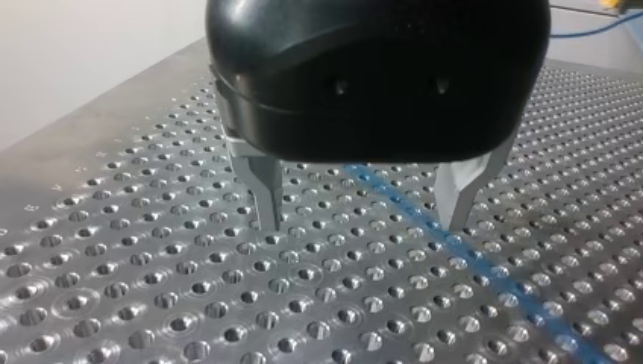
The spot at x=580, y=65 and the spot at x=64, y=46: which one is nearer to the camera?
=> The spot at x=580, y=65.
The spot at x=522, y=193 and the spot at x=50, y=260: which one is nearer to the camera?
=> The spot at x=50, y=260.
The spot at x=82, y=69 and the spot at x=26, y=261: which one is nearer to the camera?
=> The spot at x=26, y=261.
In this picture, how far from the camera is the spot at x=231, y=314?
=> About 178mm.
